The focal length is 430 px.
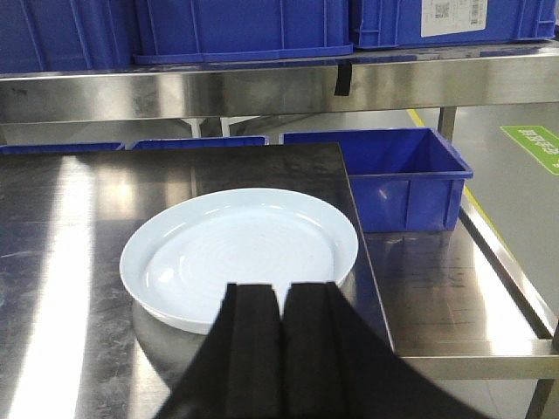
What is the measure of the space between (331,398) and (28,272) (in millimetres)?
373

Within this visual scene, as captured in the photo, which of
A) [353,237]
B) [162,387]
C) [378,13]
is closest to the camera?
[162,387]

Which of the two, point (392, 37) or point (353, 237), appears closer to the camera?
point (353, 237)

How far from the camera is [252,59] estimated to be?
673 mm

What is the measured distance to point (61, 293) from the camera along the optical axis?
34.3cm

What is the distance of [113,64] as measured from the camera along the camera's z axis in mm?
622

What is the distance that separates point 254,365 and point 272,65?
507 millimetres

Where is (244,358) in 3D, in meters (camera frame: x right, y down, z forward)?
(-0.007, 0.032, 0.084)

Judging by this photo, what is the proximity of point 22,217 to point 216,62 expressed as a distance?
1.183ft

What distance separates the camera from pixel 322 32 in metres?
0.655

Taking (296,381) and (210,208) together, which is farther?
(210,208)

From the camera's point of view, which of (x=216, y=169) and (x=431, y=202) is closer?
(x=216, y=169)

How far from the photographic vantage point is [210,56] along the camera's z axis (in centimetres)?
68.1

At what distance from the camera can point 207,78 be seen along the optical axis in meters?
0.545

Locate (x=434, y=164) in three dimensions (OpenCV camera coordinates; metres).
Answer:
(0.414, -0.078, 1.161)

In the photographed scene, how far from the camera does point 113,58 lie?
622mm

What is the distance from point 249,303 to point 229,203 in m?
0.322

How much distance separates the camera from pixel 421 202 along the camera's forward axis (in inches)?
43.68

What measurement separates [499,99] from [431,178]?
562 millimetres

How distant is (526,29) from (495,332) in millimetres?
539

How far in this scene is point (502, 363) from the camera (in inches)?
28.09

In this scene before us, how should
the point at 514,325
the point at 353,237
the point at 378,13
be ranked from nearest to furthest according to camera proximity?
the point at 353,237 → the point at 378,13 → the point at 514,325

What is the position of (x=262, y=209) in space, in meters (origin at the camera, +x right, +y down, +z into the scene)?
(-0.016, 0.015, 0.420)
